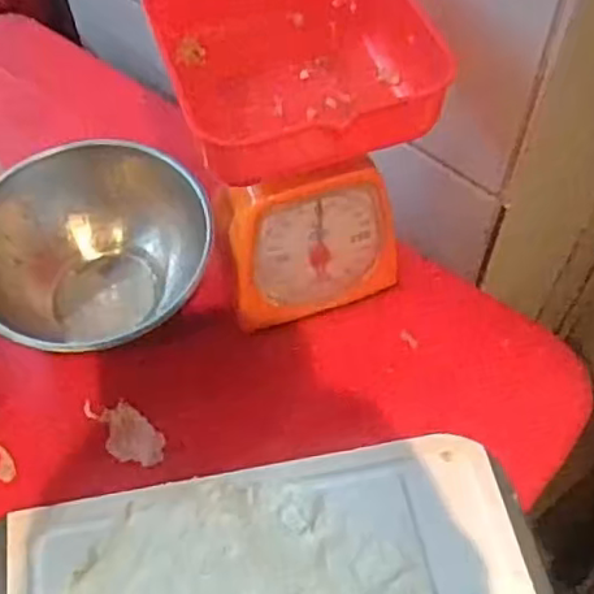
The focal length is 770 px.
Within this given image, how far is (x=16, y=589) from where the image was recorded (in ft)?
1.482

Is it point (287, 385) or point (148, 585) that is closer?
point (148, 585)

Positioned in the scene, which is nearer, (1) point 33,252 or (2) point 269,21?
(2) point 269,21

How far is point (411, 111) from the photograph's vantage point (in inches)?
17.10

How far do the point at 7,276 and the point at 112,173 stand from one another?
0.108 m

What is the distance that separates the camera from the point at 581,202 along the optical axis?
0.834m

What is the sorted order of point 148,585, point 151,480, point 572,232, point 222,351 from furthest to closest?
point 572,232, point 222,351, point 151,480, point 148,585

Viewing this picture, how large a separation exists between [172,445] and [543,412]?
253 mm

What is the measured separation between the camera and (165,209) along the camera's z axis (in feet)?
1.881

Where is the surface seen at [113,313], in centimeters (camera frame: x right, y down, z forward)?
(-13.8, 1.3, 57.3)

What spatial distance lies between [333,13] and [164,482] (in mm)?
324

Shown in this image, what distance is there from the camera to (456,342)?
21.82 inches

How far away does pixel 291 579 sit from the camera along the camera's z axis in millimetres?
452

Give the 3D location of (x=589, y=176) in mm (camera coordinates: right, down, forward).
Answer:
(297, -123, 805)

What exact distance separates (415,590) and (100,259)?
13.20 inches

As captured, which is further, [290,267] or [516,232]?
[516,232]

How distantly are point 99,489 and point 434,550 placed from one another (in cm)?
21.7

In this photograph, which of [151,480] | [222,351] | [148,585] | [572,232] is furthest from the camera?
[572,232]

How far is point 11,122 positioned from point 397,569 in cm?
49.9

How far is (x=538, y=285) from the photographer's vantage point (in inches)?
37.11

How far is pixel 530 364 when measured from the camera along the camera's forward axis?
0.541m

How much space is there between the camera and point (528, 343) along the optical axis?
54.9cm

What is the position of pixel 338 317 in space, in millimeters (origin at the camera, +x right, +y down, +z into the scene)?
(30, 15, 565)
